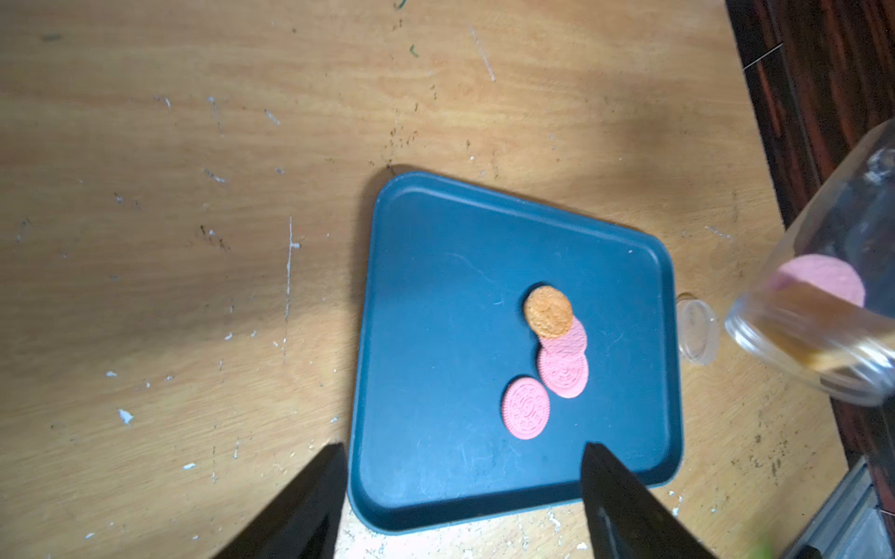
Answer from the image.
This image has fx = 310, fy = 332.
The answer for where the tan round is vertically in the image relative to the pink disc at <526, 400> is up.
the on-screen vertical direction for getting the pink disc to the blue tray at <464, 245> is up
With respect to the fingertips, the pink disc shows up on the right side of the frame.
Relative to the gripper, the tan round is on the right.
